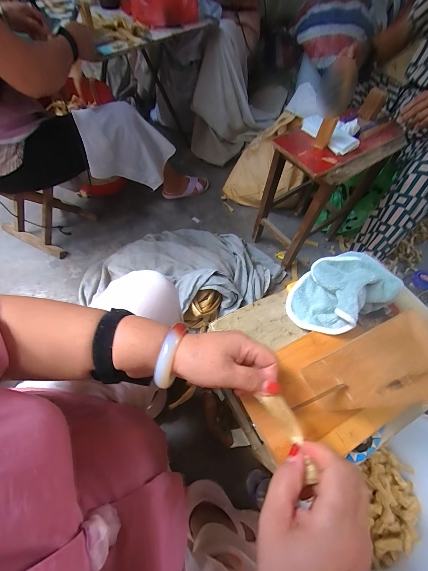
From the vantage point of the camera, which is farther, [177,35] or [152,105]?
[152,105]

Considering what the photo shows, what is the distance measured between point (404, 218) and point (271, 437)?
0.82 metres

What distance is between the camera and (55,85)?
1.792 ft

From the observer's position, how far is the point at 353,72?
91.0cm

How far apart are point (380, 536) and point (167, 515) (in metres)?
0.53

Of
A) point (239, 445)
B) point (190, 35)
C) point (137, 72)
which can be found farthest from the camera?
point (137, 72)

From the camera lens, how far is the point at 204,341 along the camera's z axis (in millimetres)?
248

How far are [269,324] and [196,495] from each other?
1.672ft

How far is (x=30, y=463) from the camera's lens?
0.17 metres

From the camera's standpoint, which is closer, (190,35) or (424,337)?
(424,337)

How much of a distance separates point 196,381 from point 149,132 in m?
0.85

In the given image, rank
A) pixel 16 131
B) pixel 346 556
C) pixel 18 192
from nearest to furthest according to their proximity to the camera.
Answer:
pixel 346 556 < pixel 16 131 < pixel 18 192

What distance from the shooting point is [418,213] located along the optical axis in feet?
2.53

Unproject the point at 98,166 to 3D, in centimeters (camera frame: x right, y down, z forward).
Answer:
(-41.6, -42.8, 87.5)

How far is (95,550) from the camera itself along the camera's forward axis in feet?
0.57

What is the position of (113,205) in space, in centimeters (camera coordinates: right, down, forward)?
(-47.7, -37.7, 114.5)

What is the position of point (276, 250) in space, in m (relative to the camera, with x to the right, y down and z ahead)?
(0.276, -0.153, 1.070)

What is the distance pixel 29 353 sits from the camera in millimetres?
242

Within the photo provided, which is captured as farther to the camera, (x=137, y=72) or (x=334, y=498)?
(x=137, y=72)

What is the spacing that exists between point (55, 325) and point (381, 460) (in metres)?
0.76

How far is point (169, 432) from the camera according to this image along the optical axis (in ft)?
2.33

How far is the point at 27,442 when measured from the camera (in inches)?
7.14

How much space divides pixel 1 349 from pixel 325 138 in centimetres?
78.8
